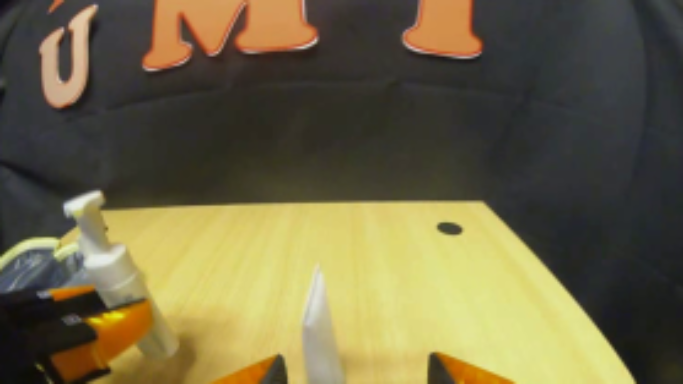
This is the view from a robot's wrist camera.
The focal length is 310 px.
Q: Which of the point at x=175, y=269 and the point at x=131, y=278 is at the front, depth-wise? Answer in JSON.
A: {"estimate": "point at x=131, y=278"}
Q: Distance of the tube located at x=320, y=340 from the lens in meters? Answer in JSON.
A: {"estimate_m": 0.202}
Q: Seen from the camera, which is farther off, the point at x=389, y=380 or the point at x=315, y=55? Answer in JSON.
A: {"estimate": "point at x=315, y=55"}
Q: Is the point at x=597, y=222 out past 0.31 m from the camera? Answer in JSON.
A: {"estimate": true}
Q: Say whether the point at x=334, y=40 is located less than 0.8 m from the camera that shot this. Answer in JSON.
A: {"estimate": true}
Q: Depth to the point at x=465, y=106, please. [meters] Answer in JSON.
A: {"estimate_m": 0.569}
